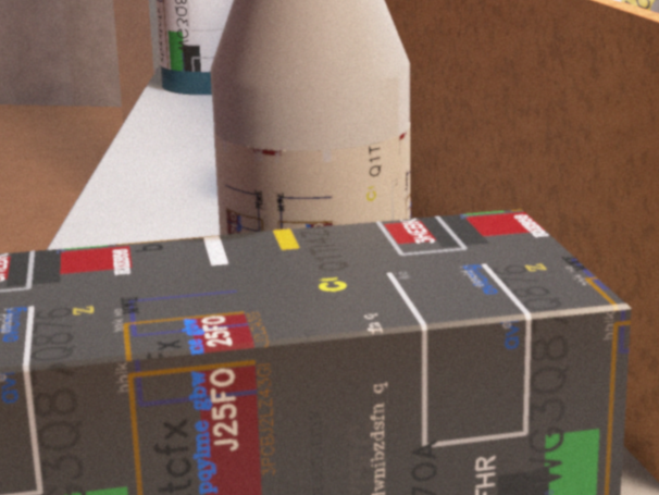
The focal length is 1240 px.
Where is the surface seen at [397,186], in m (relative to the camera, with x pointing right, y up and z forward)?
(0.017, 0.015, 0.312)

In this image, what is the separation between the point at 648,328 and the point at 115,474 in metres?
0.158

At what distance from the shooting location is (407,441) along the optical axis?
239 millimetres

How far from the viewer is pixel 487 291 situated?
0.247m

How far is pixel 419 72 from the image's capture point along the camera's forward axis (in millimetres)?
501

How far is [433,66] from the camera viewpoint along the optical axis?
0.483m

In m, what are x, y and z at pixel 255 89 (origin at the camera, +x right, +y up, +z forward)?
(-0.018, 0.037, 0.296)

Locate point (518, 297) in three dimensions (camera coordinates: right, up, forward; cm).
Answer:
(3.7, -1.0, 24.3)

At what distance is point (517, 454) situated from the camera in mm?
244

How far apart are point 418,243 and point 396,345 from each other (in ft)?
0.156

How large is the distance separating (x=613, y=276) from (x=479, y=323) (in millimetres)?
121

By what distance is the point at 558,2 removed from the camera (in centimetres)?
36.0

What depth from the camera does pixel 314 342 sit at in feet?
0.748

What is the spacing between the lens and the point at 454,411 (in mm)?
238

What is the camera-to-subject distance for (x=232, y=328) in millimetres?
233
